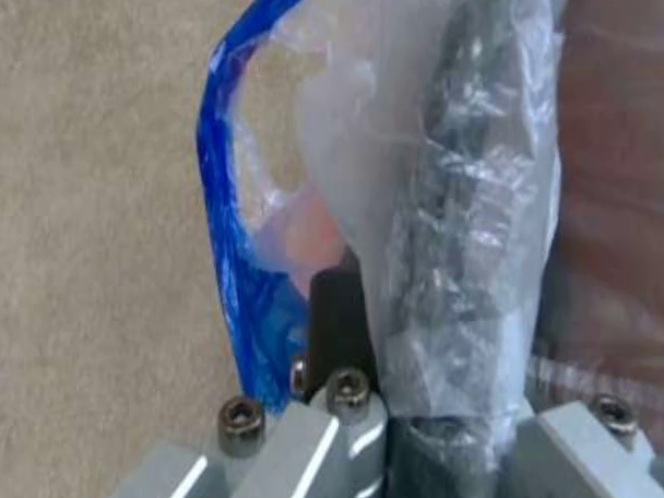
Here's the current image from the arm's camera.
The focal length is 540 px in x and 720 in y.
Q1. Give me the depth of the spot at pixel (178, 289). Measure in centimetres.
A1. Approx. 39.8 centimetres

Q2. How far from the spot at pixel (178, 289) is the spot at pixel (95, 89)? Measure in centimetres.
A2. Approx. 12.7 centimetres

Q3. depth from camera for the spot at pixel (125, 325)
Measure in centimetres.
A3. Approx. 38.5 centimetres

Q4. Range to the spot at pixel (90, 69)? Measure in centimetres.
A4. Approx. 39.4 centimetres

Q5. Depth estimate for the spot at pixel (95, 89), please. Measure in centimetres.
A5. Approx. 39.4 centimetres

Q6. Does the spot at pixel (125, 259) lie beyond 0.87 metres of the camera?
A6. No

